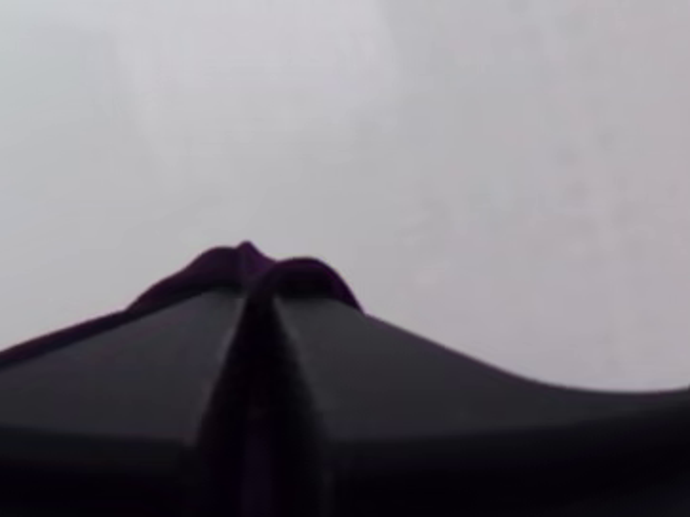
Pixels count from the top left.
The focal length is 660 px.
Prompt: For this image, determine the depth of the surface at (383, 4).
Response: It's about 451 millimetres away.

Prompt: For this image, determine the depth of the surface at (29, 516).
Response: It's about 39 millimetres away.

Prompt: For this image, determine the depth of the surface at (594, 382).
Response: It's about 494 millimetres away.

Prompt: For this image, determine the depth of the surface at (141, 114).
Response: It's about 507 millimetres away.

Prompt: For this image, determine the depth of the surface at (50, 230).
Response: It's about 550 millimetres away.

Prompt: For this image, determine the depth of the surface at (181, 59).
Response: It's about 489 millimetres away.

